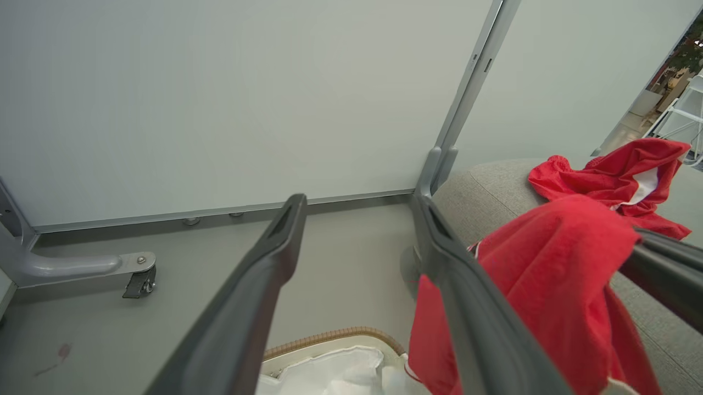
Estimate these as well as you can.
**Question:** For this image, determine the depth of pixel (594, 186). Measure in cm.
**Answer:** Roughly 42.2 centimeters

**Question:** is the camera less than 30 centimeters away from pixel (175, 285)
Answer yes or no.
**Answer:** No

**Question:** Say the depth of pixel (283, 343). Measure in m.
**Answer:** Roughly 0.499 meters

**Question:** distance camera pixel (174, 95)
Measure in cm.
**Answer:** Roughly 45.4 centimeters

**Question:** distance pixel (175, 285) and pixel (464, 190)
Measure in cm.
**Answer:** Roughly 61.1 centimeters

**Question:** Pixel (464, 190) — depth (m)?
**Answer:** Roughly 0.496 meters

